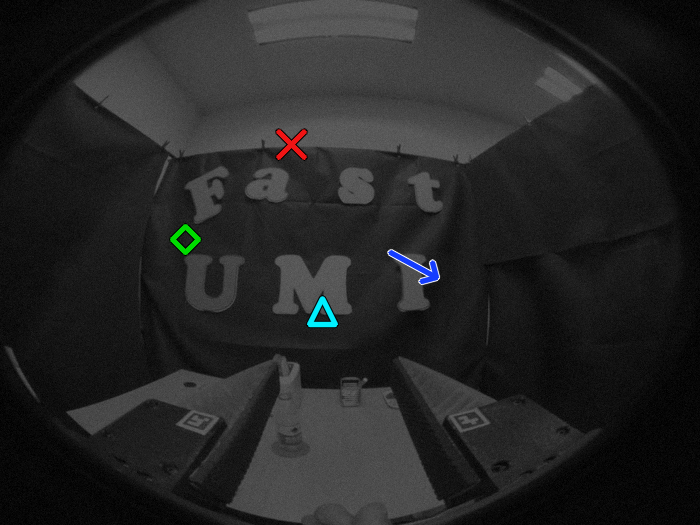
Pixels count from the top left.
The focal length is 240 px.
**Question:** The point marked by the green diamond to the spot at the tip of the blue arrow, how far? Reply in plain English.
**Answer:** Straight-line distance, the point marked by the green diamond to the spot at the tip of the blue arrow: 129.0 centimetres.

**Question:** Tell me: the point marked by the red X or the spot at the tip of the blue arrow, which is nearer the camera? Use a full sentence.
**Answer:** Comparing how far the point marked by the red X and the spot at the tip of the blue arrow are from the camera, the nearer is the spot at the tip of the blue arrow.

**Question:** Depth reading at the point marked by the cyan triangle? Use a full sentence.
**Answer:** From where the picture was taken, the point marked by the cyan triangle is about 98.2 centimetres away.

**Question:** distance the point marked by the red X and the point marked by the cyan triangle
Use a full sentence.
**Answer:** Between the point marked by the red X and the point marked by the cyan triangle, the distance is 121.4 centimetres.

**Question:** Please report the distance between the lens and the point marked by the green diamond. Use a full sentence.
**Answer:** Relative to the camera, the point marked by the green diamond sits at a depth of 105.2 centimetres.

